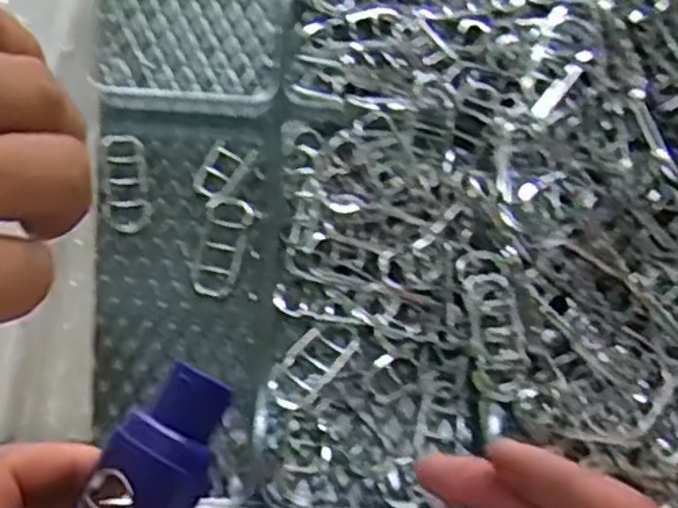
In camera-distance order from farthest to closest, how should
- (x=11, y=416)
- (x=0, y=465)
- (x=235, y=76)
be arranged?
(x=235, y=76) → (x=11, y=416) → (x=0, y=465)

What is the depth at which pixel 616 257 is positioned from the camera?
39.4cm

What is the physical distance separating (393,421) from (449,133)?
142 mm

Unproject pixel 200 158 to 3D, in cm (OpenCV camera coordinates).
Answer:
(-7.4, -5.1, 41.8)

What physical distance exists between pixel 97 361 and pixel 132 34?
18.5 cm

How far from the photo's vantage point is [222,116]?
0.428 metres

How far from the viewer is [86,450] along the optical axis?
26.9 centimetres

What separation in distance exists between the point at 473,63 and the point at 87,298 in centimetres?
23.1

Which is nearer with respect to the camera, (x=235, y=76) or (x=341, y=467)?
(x=341, y=467)

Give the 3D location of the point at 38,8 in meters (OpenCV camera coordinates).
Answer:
(-0.165, -0.136, 0.422)

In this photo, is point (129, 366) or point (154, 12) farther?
point (154, 12)

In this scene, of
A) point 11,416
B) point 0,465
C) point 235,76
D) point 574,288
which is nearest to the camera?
point 0,465

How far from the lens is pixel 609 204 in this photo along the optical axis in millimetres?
399

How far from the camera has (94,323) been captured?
15.21 inches

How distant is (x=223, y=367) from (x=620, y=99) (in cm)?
23.3

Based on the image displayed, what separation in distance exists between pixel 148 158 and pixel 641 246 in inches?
9.77

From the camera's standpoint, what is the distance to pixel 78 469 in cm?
26.4

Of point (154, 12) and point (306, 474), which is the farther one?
point (154, 12)

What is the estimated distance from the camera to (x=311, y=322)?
38.6 centimetres

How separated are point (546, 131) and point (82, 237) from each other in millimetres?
233

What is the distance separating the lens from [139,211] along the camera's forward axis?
0.399 m

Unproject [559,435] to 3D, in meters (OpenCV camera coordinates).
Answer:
(0.095, 0.080, 0.372)

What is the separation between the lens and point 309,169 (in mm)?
407
